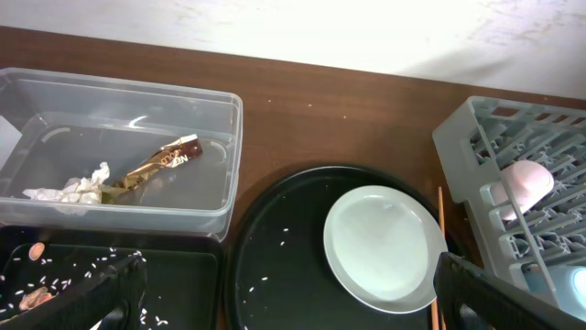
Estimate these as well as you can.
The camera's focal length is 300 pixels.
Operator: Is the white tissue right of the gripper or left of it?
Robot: left
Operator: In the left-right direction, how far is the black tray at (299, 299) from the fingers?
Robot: right 0.9 cm
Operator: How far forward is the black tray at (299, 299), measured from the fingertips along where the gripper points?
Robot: 20.2 cm
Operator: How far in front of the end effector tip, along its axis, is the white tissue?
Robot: 25.2 cm
